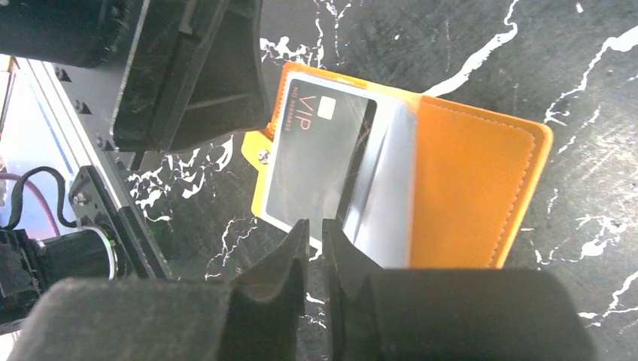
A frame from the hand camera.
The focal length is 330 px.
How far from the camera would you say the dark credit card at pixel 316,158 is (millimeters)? 183 millimeters.
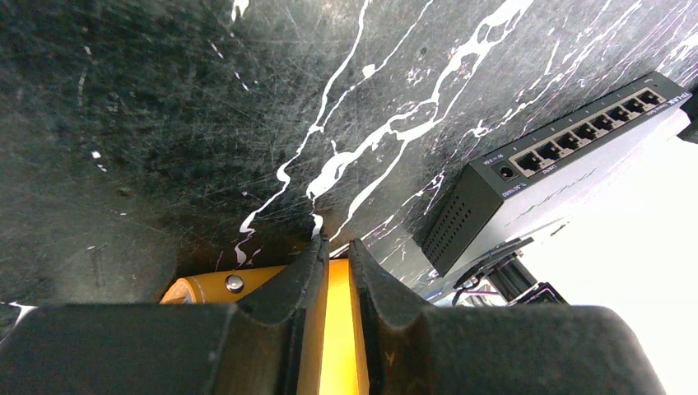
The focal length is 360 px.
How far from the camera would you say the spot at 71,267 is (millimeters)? 85 millimeters.
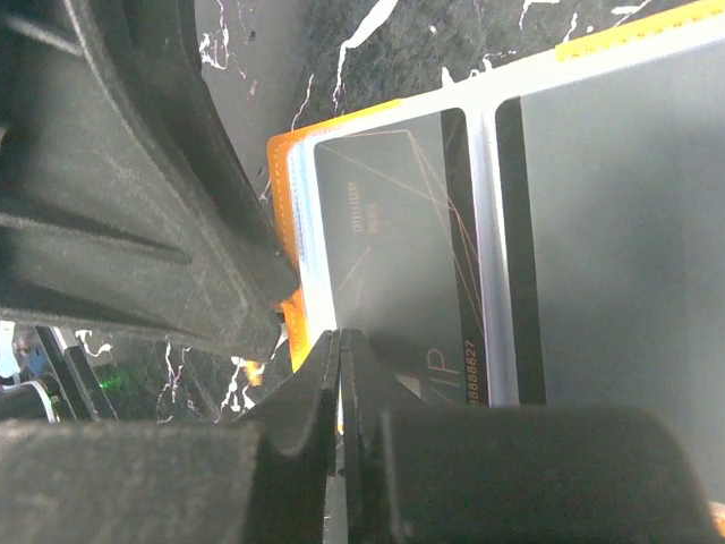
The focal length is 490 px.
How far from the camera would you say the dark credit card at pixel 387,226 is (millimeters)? 139 millimeters.
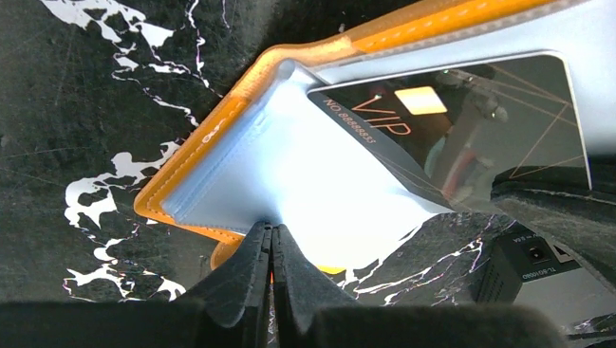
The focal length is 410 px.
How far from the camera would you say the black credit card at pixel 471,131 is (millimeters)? 107 millimeters.
